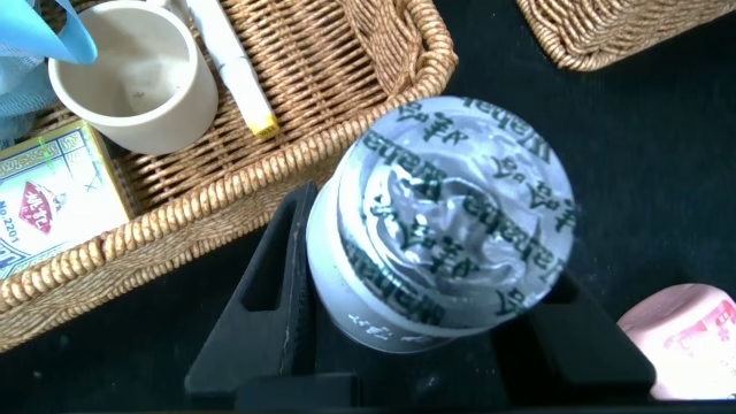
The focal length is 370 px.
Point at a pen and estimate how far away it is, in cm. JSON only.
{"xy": [230, 63], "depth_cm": 17.9}
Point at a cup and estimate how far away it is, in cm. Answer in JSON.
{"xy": [132, 75], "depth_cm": 17.3}
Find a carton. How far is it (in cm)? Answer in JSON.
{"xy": [58, 190], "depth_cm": 15.2}
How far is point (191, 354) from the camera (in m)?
0.169
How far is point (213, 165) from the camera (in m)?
0.180
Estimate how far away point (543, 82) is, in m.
0.215
